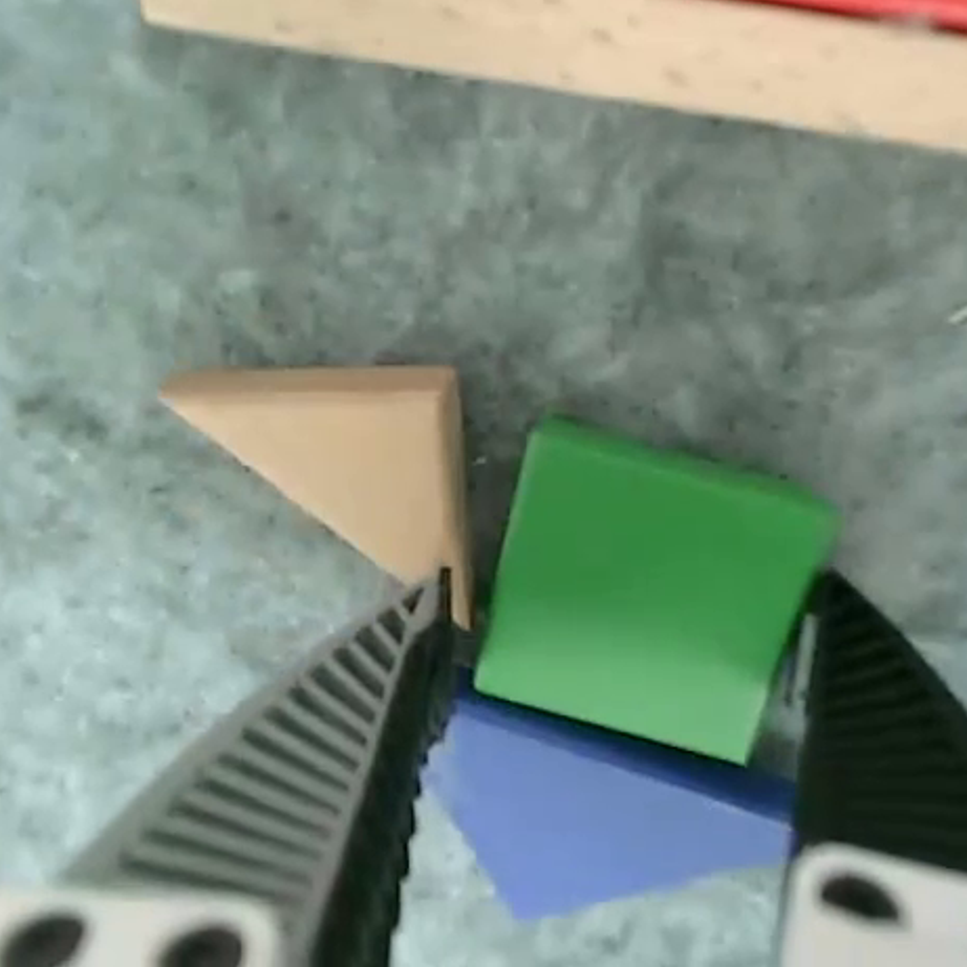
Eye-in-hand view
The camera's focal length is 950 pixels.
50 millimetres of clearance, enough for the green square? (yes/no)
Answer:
Yes
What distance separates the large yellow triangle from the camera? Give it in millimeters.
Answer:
111 millimetres
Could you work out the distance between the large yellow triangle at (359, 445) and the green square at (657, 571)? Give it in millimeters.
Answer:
38 millimetres
